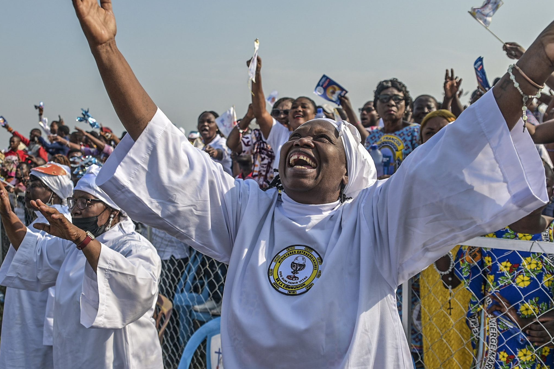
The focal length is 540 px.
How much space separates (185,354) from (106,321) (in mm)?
1272

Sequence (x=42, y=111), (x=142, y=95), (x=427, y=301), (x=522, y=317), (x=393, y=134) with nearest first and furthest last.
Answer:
(x=142, y=95)
(x=522, y=317)
(x=427, y=301)
(x=393, y=134)
(x=42, y=111)

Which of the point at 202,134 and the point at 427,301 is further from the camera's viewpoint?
the point at 202,134

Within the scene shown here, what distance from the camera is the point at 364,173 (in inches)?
89.6

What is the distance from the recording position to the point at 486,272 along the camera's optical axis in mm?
3151

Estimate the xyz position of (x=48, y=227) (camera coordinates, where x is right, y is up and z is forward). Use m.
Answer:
(-1.23, -0.23, 2.89)

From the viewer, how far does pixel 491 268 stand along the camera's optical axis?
10.2ft

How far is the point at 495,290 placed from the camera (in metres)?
2.99

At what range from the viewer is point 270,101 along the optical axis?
9.68 meters

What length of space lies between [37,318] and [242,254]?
3300 millimetres

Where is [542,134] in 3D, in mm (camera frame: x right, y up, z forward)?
(2057, 384, 4242)

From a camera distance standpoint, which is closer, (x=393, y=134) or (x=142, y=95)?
(x=142, y=95)

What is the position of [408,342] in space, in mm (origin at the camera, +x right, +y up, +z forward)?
(804, -968, 3323)

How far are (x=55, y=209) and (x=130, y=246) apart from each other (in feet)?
2.78

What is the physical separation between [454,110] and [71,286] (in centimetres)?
388

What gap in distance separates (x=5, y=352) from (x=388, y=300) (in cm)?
371

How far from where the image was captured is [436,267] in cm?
349

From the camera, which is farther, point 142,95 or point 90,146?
point 90,146

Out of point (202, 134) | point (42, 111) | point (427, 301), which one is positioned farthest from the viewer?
point (42, 111)

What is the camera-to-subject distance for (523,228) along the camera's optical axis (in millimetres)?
3035

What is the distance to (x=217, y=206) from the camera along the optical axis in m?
2.09

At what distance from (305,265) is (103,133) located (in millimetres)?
8720

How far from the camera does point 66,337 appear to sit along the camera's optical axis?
3420mm
